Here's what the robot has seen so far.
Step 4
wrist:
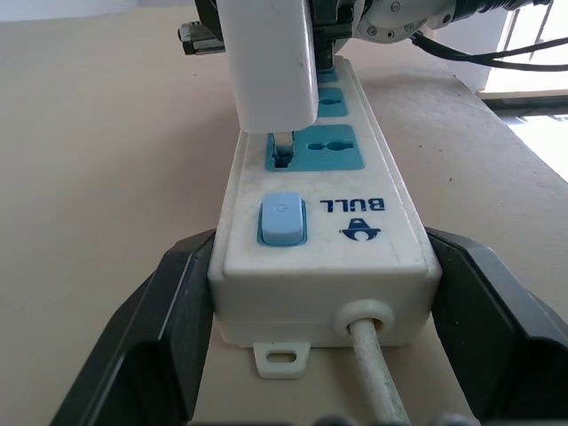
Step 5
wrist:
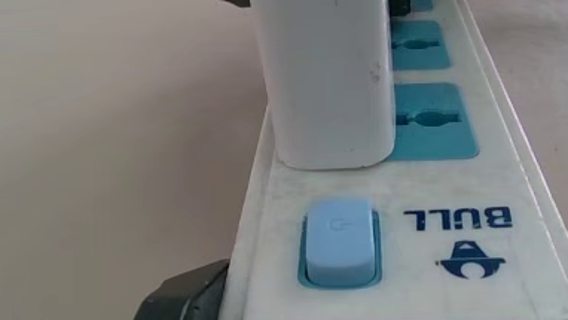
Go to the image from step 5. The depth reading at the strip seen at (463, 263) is 0.093 metres.
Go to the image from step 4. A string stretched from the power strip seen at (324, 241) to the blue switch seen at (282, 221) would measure 0.012 metres.
